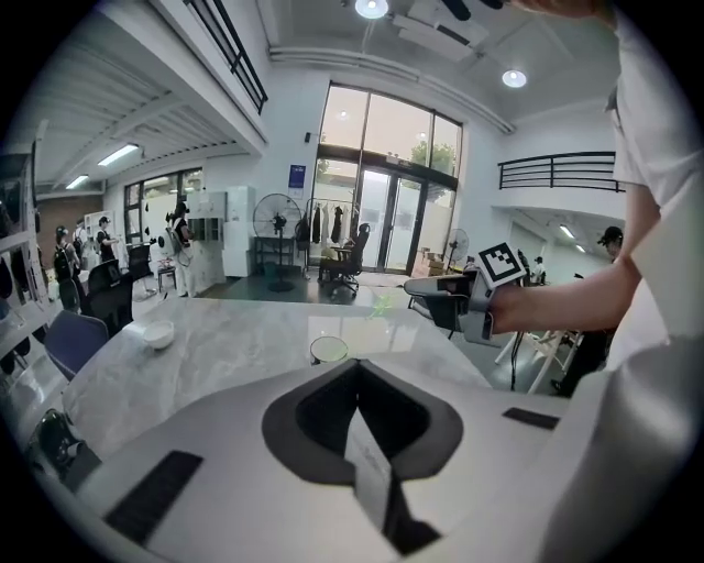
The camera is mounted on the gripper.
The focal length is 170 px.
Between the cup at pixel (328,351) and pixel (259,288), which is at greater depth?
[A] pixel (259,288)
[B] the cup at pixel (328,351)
[A]
